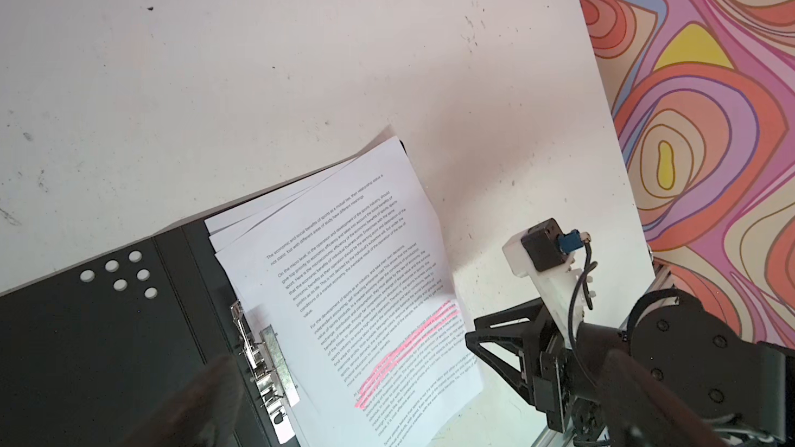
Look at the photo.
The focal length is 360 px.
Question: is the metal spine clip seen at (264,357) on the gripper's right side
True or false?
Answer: False

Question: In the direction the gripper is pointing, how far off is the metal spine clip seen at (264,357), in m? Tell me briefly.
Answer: Around 0.161 meters to go.

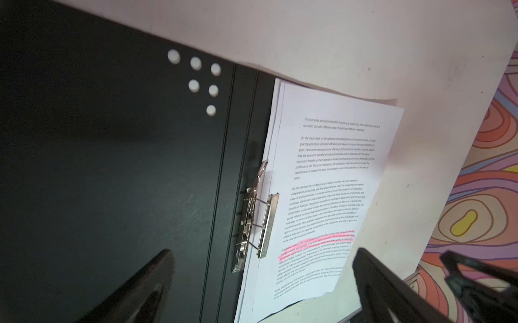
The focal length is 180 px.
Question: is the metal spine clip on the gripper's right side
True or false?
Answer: False

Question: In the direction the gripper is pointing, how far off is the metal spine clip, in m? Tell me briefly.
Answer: Around 0.080 meters to go.

